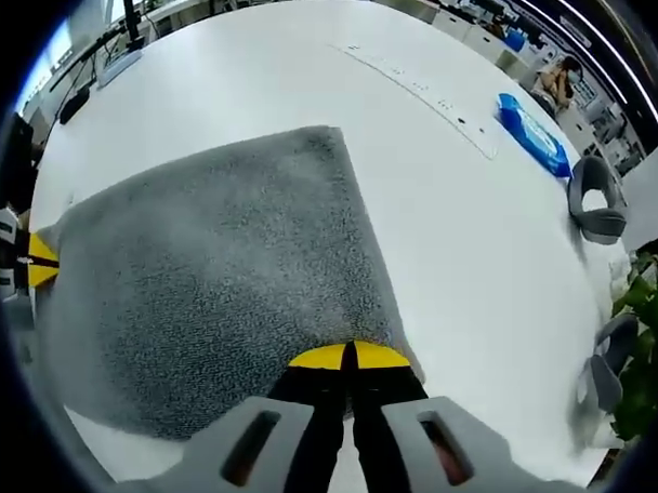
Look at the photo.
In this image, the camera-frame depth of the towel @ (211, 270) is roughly 117 mm.
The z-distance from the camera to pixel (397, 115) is 198 mm.
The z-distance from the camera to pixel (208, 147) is 158 mm.
